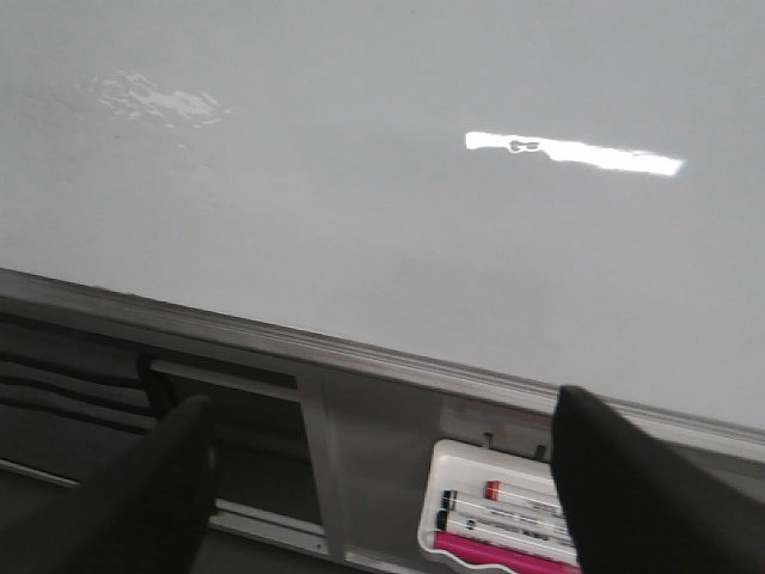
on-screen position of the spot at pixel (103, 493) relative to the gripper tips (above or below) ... Below.
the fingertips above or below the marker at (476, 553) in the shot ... Above.
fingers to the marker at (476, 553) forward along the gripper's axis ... 9 inches.
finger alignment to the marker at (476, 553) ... 3 inches to the right; 10 inches down.
